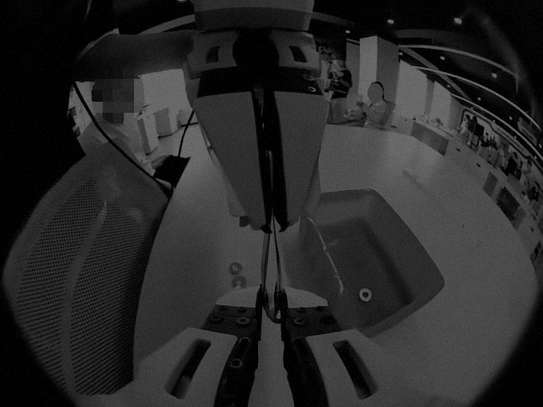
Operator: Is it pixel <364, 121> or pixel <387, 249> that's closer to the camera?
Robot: pixel <387, 249>
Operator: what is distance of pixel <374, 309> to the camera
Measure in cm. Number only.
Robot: 14.4
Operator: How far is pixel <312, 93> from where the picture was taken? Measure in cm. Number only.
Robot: 6.0
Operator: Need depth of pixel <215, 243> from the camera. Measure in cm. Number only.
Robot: 22.0
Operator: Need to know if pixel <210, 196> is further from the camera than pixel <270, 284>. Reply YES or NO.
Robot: YES.
